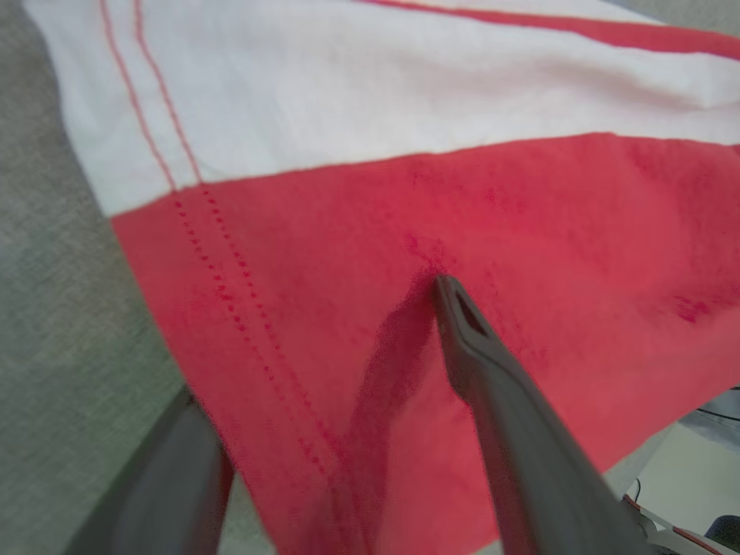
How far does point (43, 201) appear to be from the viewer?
0.256ft

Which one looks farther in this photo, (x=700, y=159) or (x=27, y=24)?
(x=700, y=159)

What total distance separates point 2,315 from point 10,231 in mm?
19

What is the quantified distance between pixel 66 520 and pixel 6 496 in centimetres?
1.6

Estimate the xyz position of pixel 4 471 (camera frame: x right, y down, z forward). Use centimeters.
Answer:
(-8.8, 4.7, 8.2)

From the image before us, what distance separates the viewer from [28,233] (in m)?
0.078

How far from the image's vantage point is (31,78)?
2.90 inches

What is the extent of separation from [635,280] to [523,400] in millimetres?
120

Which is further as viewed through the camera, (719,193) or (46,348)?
(719,193)

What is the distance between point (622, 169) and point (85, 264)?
0.177 meters

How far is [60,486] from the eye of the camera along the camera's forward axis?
89 millimetres

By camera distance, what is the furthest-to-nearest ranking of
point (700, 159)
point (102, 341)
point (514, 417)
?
point (700, 159) > point (102, 341) > point (514, 417)

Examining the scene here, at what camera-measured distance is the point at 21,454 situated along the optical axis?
8.4 cm

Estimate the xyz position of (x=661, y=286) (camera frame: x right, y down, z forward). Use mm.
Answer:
(123, 4, 163)

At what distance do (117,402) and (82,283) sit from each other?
0.032m

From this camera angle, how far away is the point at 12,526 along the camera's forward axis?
85 mm

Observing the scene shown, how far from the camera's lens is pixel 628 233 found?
0.493ft

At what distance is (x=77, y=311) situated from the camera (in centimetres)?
8.4

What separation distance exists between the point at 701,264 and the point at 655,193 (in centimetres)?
4.3

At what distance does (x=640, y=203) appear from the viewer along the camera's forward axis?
15.1cm

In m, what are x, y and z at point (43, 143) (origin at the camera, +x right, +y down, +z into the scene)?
(-0.073, -0.030, 0.076)

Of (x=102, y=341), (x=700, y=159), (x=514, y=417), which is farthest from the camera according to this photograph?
(x=700, y=159)

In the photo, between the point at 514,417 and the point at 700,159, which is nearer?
the point at 514,417
